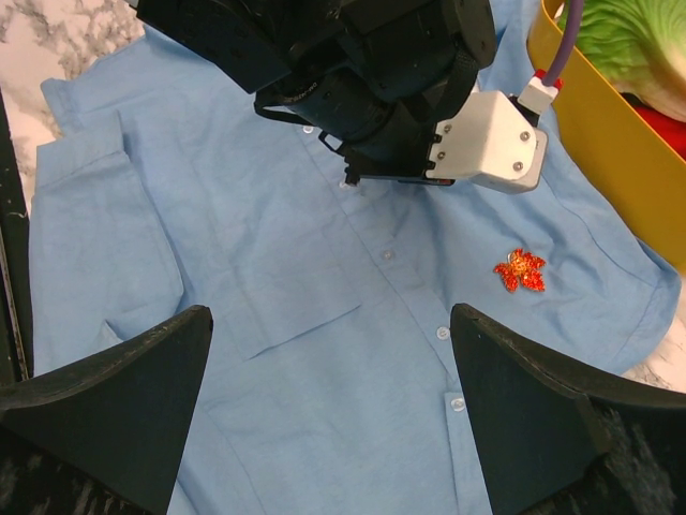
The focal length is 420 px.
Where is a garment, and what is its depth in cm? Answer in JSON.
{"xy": [177, 201], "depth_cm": 42.1}
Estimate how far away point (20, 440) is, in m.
0.063
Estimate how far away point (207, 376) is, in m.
0.353
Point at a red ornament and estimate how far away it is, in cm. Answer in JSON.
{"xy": [522, 267], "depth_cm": 39.5}
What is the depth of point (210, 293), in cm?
38.1
